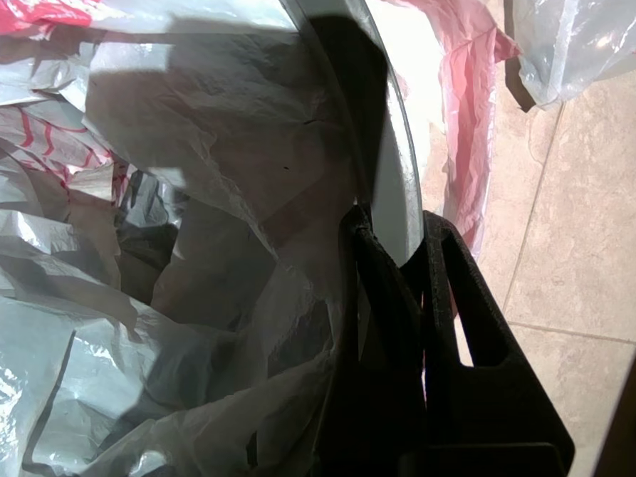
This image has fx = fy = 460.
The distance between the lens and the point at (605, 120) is 40 centimetres.
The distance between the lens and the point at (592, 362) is 45 centimetres.
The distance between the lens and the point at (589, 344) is 45 centimetres.
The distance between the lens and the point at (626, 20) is 31 centimetres.
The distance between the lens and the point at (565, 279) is 43 centimetres.
